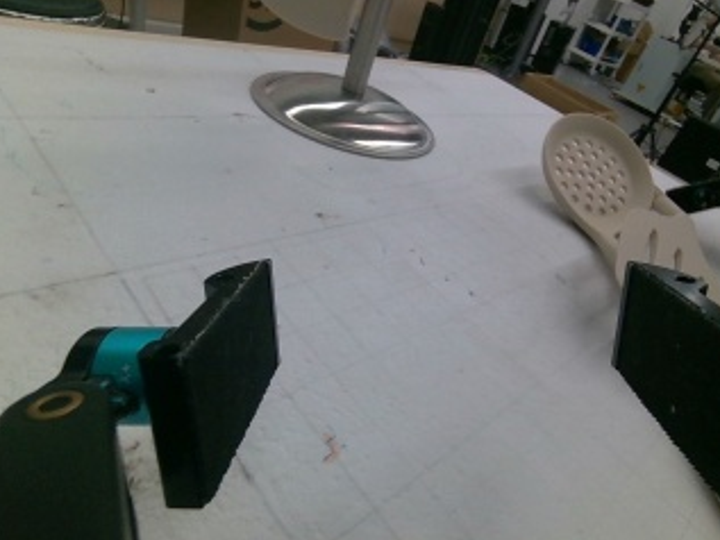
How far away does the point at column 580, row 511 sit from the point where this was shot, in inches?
Its depth is about 6.6 in.
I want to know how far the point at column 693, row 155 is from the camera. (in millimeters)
It's about 2370 mm away.
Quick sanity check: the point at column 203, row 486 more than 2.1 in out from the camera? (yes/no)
Yes.
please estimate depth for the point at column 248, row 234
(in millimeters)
About 238 mm from the camera.
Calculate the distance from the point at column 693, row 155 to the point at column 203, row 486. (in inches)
Somewhere around 115.8 in.
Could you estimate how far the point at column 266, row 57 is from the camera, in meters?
Maybe 0.448 m.
